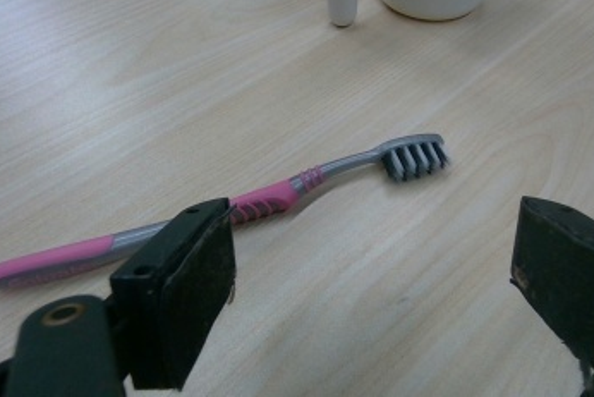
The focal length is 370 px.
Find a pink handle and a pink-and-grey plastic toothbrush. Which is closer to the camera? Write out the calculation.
Pink handle: at (52, 263), depth ≈ 13.4 cm
Pink-and-grey plastic toothbrush: at (412, 155), depth ≈ 16.6 cm
Depths: 13.4 < 16.6
Closer: pink handle
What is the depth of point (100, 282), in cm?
13.7
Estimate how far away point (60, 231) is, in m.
0.15
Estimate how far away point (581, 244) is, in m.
0.07
